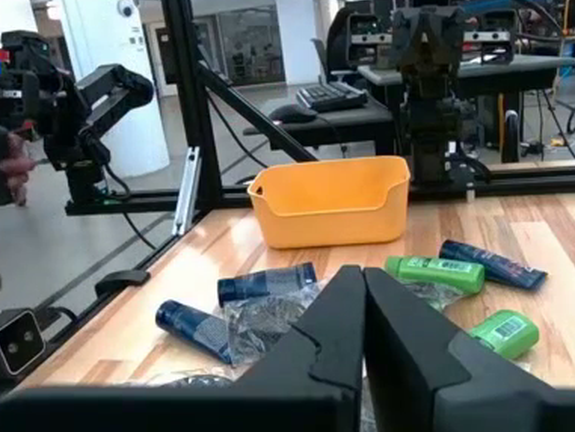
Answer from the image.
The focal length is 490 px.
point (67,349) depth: 48 centimeters
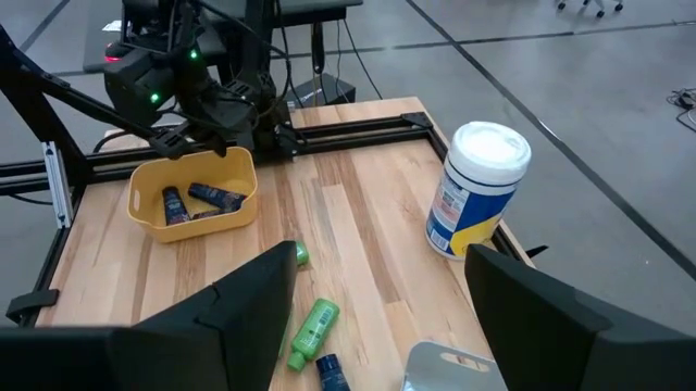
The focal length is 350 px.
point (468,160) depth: 47 centimeters
